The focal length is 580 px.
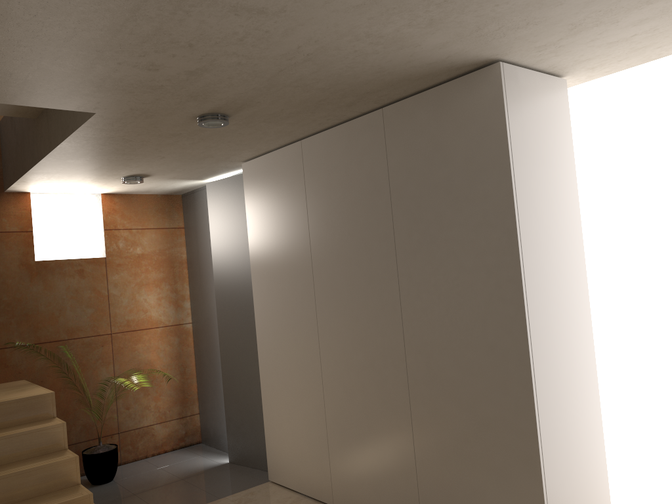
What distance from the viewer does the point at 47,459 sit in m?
3.74

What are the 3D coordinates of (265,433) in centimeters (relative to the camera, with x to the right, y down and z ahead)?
(-55, 140, 450)

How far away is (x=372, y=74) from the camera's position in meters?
2.80

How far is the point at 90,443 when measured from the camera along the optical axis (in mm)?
5206

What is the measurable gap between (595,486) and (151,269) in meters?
4.28

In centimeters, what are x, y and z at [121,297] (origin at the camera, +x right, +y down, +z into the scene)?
(-202, 43, 549)

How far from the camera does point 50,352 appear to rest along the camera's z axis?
466 centimetres

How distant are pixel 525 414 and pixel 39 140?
138 inches

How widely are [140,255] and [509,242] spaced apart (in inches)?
156

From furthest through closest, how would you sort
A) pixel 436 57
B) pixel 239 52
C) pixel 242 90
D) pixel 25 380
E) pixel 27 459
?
pixel 25 380, pixel 27 459, pixel 242 90, pixel 436 57, pixel 239 52

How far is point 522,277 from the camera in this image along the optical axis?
106 inches

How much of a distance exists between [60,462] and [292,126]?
8.45ft

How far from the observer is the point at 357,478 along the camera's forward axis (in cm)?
368

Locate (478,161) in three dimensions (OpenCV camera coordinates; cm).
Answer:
(70, -44, 286)

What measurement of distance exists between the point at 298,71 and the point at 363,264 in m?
1.29

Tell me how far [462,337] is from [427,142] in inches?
40.9

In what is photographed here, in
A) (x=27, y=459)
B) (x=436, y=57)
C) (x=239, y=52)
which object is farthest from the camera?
(x=27, y=459)

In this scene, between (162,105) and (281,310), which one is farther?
(281,310)

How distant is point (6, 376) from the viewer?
484 cm

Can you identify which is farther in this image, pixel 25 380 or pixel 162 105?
pixel 25 380

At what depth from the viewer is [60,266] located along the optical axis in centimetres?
518

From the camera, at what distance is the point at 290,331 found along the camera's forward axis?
4176 millimetres
